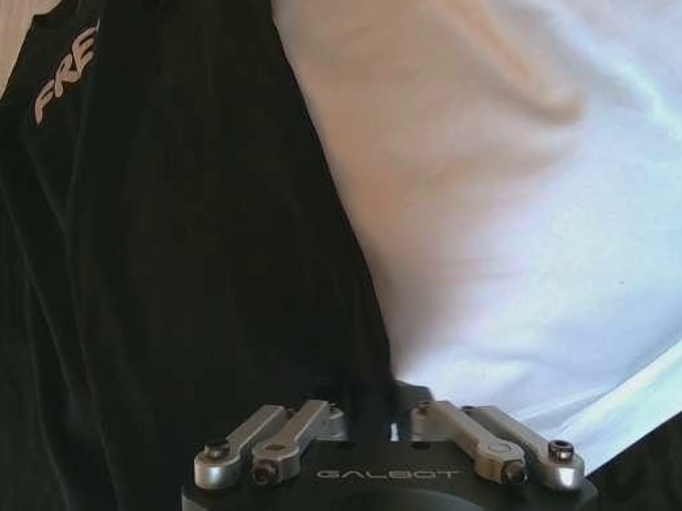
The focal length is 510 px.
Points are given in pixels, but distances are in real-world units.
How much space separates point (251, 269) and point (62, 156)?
28.4 centimetres

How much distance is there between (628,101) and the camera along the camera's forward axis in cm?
19.3

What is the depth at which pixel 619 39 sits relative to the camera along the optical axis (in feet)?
0.62

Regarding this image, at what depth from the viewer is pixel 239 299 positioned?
258 mm

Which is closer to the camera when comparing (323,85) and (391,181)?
(391,181)

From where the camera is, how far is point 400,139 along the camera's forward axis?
23.0cm

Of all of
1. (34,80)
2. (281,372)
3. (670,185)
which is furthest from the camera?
(34,80)

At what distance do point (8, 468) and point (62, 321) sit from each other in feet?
0.39

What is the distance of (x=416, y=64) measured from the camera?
23.2cm

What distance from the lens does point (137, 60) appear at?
394 millimetres

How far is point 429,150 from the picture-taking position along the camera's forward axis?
0.22 metres

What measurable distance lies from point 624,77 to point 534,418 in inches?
6.06

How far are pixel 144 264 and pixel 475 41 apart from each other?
21.5 centimetres

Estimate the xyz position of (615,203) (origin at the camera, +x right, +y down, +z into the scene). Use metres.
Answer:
(0.108, -0.020, 0.200)

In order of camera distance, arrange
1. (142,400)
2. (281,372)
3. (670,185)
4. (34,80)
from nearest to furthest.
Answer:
1. (670,185)
2. (281,372)
3. (142,400)
4. (34,80)

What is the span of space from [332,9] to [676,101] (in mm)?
169

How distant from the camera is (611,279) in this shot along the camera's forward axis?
0.683 feet

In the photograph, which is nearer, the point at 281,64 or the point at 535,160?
the point at 535,160

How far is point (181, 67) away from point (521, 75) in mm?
238

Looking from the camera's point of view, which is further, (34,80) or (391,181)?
(34,80)

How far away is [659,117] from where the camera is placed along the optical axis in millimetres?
191

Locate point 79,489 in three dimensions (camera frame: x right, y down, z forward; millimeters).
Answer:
(-150, 135, 288)

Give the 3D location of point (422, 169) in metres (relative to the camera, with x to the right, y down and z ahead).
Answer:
(0.035, -0.037, 0.223)
